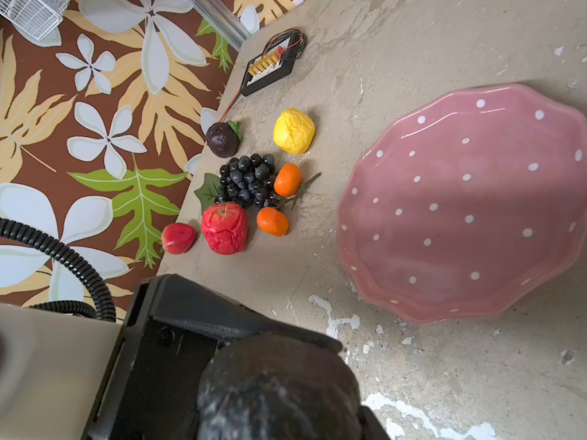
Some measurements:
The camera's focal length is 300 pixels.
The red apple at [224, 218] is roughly 6.5 centimetres across.
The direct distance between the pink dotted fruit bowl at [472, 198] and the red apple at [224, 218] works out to 29.4 centimetres.
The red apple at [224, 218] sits 42.5 centimetres from the camera.
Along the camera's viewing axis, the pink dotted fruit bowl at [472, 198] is 24.5 centimetres out.
